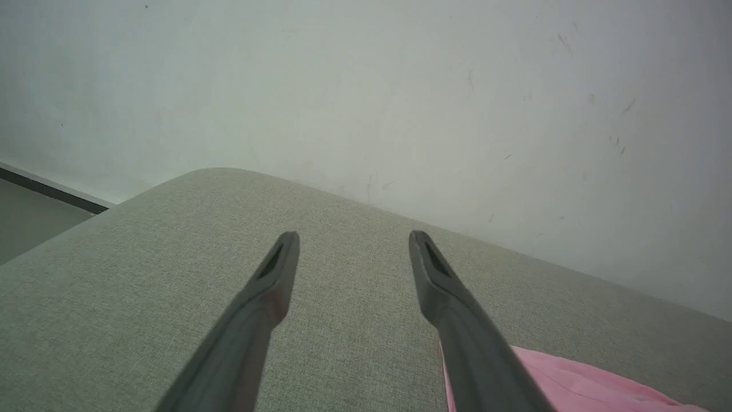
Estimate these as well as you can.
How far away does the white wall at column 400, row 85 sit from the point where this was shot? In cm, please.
The distance between the lens and the white wall at column 400, row 85 is 50.4 centimeters.
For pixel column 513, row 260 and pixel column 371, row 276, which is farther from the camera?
Of pixel column 513, row 260 and pixel column 371, row 276, the one sitting further away is pixel column 513, row 260.
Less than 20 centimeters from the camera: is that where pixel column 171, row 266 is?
No
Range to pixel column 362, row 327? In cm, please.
Measured from the camera, pixel column 362, row 327 is 23.8 centimeters away.
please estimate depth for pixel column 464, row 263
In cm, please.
The distance between the lens and pixel column 464, row 263 is 35.9 centimeters.
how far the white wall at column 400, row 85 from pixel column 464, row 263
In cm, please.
Going straight from the white wall at column 400, row 85 to pixel column 464, row 263 covers 32.7 centimeters.
